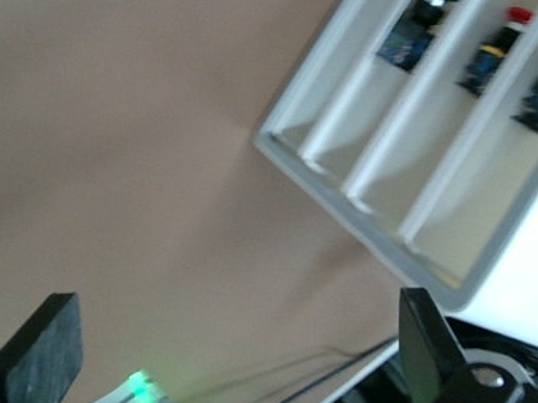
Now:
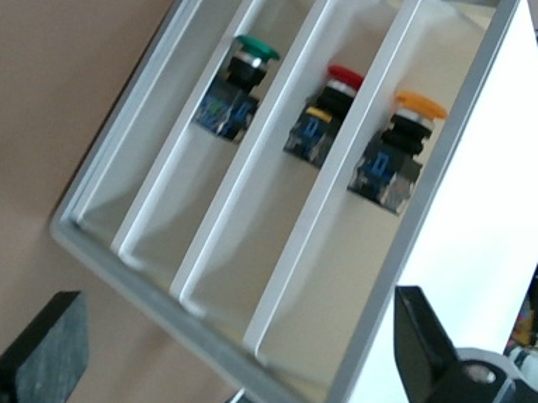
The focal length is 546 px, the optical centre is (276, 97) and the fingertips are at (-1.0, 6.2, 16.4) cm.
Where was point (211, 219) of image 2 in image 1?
[380, 135]
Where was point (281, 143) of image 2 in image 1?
[453, 76]
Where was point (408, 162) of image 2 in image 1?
out of view
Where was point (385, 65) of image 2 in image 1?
out of view
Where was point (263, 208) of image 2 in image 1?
[431, 134]
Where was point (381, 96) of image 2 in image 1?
out of view
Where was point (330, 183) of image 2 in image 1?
[491, 107]
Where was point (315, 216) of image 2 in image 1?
[473, 135]
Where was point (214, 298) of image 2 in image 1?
[381, 204]
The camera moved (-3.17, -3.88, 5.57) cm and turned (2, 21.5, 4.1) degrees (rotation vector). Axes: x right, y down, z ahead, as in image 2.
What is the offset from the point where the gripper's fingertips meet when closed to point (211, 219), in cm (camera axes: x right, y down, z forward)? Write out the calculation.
Same point in image 1: (380, 135)
Lens distortion: small
Without the rotation = (380, 135) rotated by (-2, -21.5, -4.1) degrees = (176, 154)
Disparity in y = 154 - 219 = -65 px
Pixels from centre = 154 - 97 = 57 px
Depth = (focal length · move down - pixels from centre · move ahead) / disparity = (546 · (-3.88) - 57 · 5.57) / (-65) = (-2118.48 - 317.49) / (-65) = -2435.97 / (-65) = 37.5 cm
Right of the camera = (x - centre x) · depth / focal length = (211 - 276) · 37.5 / 546 = -4.5 cm
Down from the camera = (y - centre y) · depth / focal length = (219 - 97) · 37.5 / 546 = 8.4 cm
Offset = (right, down, depth) - fingertips = (-4.5, 8.4, 37.5) - (-1.0, 6.2, 16.4) = (-3.5, 2.2, 21.1) cm
Would closing now pinch that exact spot? no
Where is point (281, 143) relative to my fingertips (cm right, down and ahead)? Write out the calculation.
Same point in image 1: (453, 76)
Lens distortion: small
Without the rotation = (453, 76) rotated by (-2, -21.5, -4.1) degrees = (241, 91)
Disparity in y = 91 - 143 = -52 px
Pixels from centre = 91 - 97 = -6 px
Depth = (focal length · move down - pixels from centre · move ahead) / disparity = (546 · (-3.88) - (-6) · 5.57) / (-52) = (-2118.48 - (-33.42)) / (-52) = -2085.06 / (-52) = 40.1 cm
Right of the camera = (x - centre x) · depth / focal length = (281 - 276) · 40.1 / 546 = 0.4 cm
Down from the camera = (y - centre y) · depth / focal length = (143 - 97) · 40.1 / 546 = 3.4 cm
Offset = (right, down, depth) - fingertips = (0.4, 3.4, 40.1) - (-1.0, 6.2, 16.4) = (1.4, -2.8, 23.7) cm
Would closing now pinch that exact spot? no
